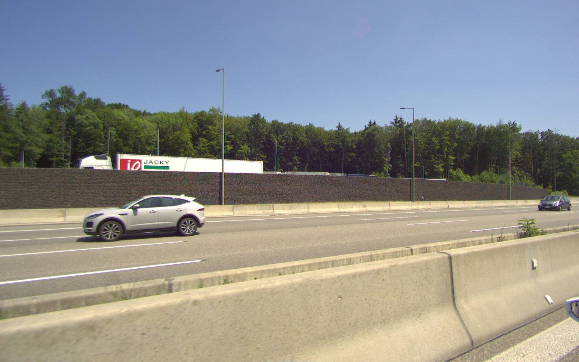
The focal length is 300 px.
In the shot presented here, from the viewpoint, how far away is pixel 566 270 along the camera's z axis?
4389 millimetres

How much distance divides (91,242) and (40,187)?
1476 cm

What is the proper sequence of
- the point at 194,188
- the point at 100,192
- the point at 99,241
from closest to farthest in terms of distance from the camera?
the point at 99,241 → the point at 100,192 → the point at 194,188

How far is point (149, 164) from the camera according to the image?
26548 millimetres

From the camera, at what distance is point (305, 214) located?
23.0 m

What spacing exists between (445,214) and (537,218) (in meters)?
5.45

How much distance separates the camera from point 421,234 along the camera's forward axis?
452 inches

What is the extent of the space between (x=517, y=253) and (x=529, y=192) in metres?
73.0

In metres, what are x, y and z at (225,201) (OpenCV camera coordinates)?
(-2.91, 0.75, 13.08)

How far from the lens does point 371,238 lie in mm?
10522

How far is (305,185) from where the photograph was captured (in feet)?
103

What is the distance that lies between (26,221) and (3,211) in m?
1.19

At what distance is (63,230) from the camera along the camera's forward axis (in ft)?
43.0

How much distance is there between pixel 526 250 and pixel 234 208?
10.8 m

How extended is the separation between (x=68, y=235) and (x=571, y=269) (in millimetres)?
14811

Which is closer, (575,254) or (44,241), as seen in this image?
(575,254)

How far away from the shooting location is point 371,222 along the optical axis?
1649 centimetres

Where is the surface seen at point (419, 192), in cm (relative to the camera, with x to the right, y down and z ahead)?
(1757, 130, 4084)

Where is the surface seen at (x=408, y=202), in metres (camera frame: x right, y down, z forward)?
(13.37, 2.14, 33.89)

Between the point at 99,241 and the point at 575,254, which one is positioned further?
the point at 99,241

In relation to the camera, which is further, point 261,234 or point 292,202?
point 292,202

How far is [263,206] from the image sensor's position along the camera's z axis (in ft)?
80.9

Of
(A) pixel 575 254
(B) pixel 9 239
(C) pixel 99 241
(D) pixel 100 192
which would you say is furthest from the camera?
(D) pixel 100 192
